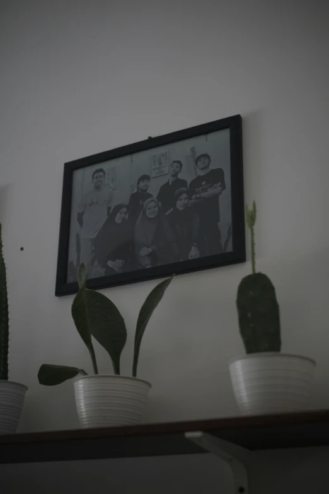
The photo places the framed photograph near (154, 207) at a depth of 6 feet.
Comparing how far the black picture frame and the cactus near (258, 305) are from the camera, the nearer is the cactus.
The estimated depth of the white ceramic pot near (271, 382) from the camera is 4 feet.
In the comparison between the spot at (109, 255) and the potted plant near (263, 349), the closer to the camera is the potted plant near (263, 349).
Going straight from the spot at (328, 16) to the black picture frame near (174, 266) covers 2 feet.
